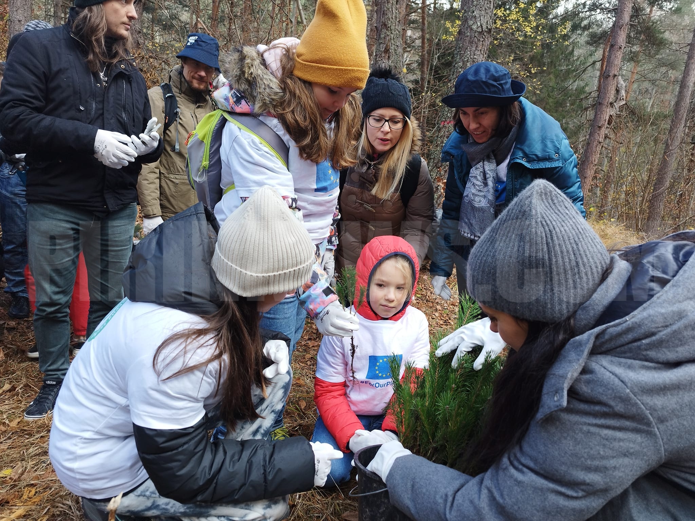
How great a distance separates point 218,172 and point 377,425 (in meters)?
1.48

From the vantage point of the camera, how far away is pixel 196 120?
4188 mm

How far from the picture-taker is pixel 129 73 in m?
2.78

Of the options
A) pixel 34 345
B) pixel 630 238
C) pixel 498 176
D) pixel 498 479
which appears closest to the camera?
pixel 498 479

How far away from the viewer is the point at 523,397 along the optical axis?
129 centimetres

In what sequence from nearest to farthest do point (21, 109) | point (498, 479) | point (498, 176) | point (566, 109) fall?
point (498, 479) < point (21, 109) < point (498, 176) < point (566, 109)

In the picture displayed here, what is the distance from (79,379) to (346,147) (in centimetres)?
145

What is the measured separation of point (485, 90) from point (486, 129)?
0.82 ft

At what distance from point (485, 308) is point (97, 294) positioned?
8.39ft

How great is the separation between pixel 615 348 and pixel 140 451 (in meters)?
1.32

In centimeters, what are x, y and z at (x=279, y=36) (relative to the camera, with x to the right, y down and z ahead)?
(-130, -426, 934)

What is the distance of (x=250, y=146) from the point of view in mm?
1952

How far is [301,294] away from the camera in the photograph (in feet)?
6.77

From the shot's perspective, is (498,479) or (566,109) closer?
(498,479)

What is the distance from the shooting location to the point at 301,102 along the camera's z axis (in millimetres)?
2002

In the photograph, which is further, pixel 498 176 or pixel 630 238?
pixel 630 238

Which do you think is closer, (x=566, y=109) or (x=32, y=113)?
(x=32, y=113)

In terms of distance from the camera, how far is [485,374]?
1.73m

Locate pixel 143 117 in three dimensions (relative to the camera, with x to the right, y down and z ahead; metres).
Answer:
(-1.21, -0.85, 2.92)

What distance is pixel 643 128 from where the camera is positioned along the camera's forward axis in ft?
39.9

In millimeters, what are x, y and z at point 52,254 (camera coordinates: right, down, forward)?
(-1560, -31, 2594)

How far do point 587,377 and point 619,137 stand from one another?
12.1 metres

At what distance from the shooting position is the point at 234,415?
1.88 metres
